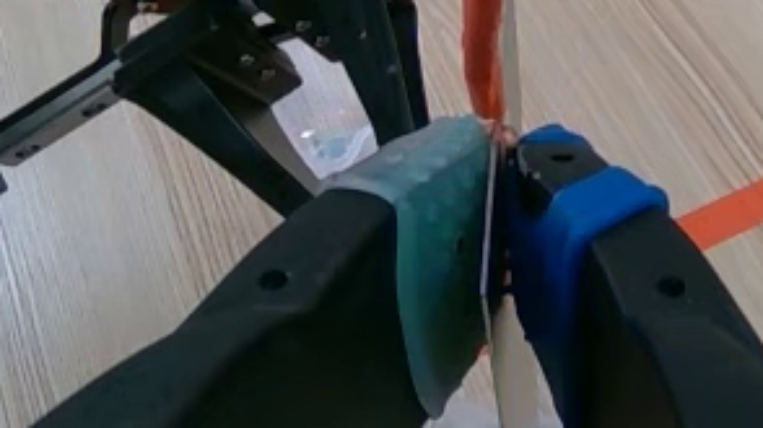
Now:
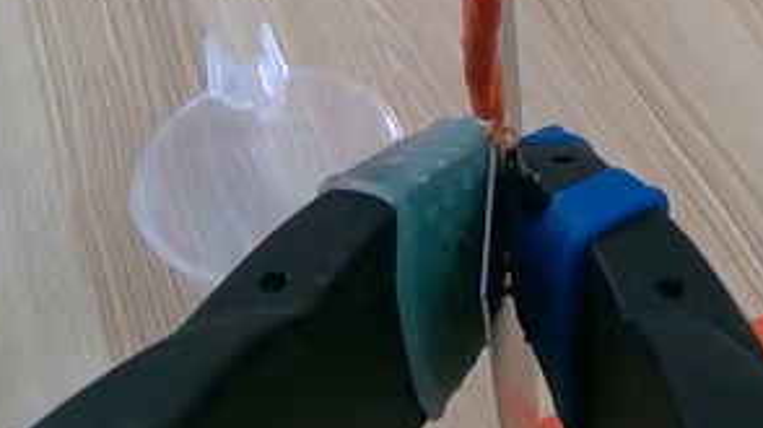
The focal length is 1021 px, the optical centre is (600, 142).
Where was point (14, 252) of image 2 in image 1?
[90, 150]
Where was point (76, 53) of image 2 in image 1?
out of view
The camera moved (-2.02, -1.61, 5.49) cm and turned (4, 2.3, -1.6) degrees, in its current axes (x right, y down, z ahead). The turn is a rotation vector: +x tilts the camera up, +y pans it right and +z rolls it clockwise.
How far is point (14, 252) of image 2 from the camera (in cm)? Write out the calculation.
Match in image 1: (90, 150)
Lens distortion: too large to triangulate
Estimated depth ≈ 43.4 cm
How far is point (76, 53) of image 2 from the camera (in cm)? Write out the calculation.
Match in image 1: out of view, so can't triangulate
Estimated depth ≈ 50.0 cm
